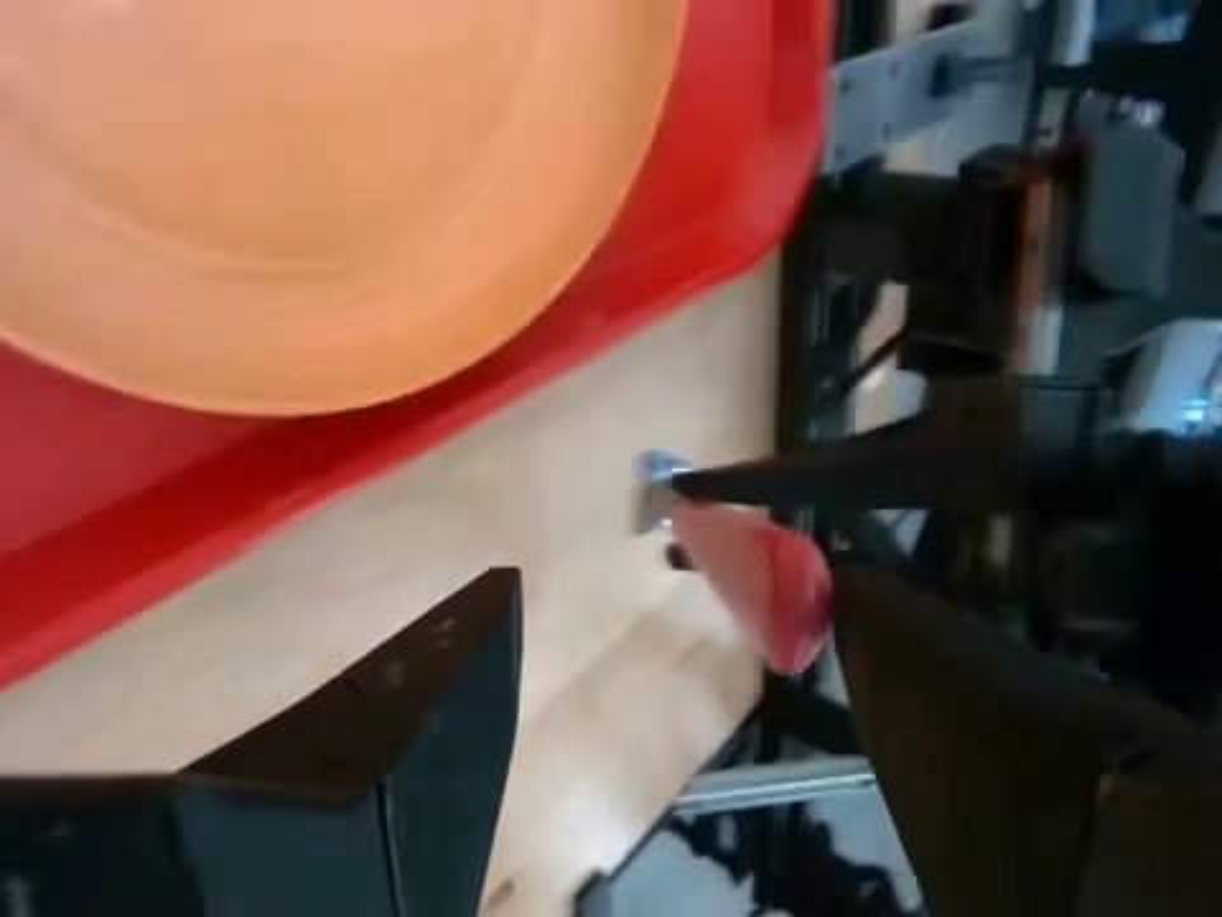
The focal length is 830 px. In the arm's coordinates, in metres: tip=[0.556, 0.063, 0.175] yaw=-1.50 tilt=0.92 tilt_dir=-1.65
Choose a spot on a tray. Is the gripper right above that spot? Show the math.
Tray: at (11, 500)
Going straight down, the gripper lands at: (192, 399)
Offset right in the image ≈ -0.030 m
Offset up in the image ≈ -0.023 m
Image right, in the arm's axes = (cos(yaw), sin(yaw)) = (cos(-1.50), sin(-1.50)) = (0.071, -0.997)
Image up, in the arm's axes = (-sin(yaw), cos(yaw)) = (0.997, 0.071)
Move = offset right · image right + offset up · image up = -0.030 · (0.071, -0.997) + (-0.023) · (0.997, 0.071) = (-0.025, 0.028) m
New position = tip + move = (0.556, 0.063) + (-0.025, 0.028) = (0.531, 0.091) m
Distance to move = √((-0.025)² + 0.028²) = 0.038 m
Lined up (within 0.02 m)? 0.038 ≥ 0.02, so no
